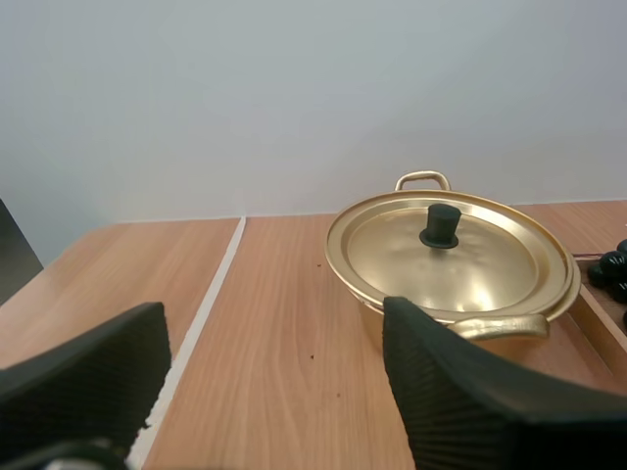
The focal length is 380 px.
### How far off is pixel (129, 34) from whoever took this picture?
39.6 cm

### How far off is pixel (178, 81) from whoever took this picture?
42.0 cm

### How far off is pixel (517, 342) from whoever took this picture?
21.0 cm

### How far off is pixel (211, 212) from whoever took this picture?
51.1 cm

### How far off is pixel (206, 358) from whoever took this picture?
30.1 cm

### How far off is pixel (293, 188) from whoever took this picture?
48.4 cm

